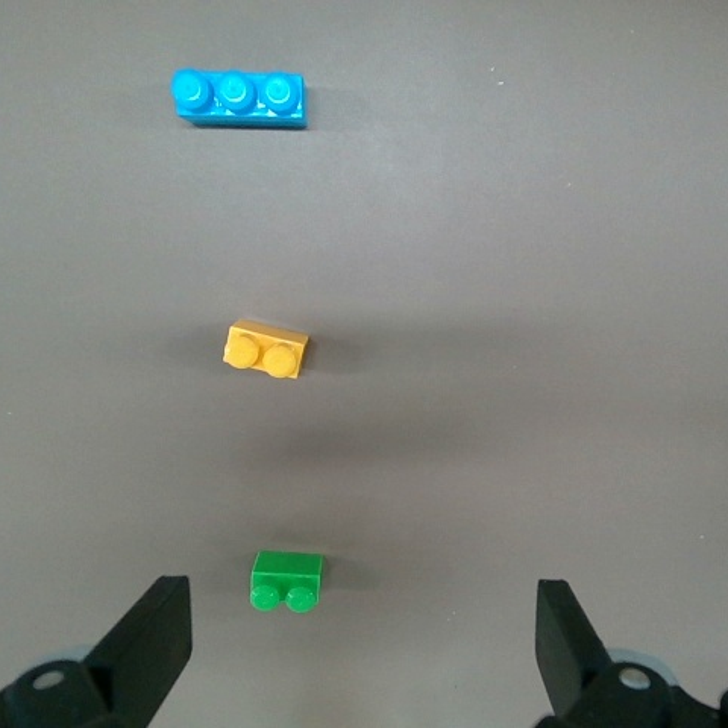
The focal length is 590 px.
A gripper heading camera-left to come level with the green two-stud brick at (285, 577) halts here. Which error is this, overshot or stopped short?
a) overshot b) stopped short
-> b) stopped short
If you slide a sheet of paper up over the printed photo from its bottom edge, which of the blue three-stud brick at (211, 97) or the yellow block at (272, 349) gets hidden first?
a) the blue three-stud brick b) the yellow block
-> b) the yellow block
